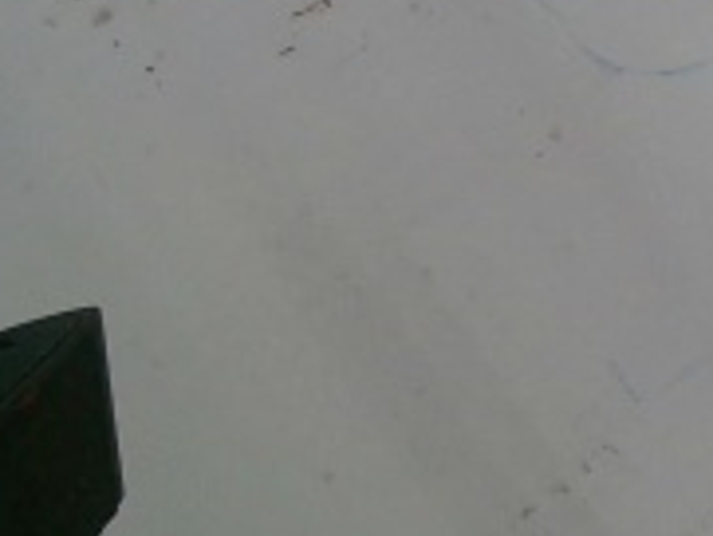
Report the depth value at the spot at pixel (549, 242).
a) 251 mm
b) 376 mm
a
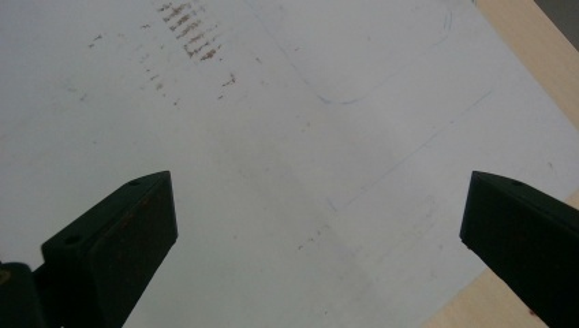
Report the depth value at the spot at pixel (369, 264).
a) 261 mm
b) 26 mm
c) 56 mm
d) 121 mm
a
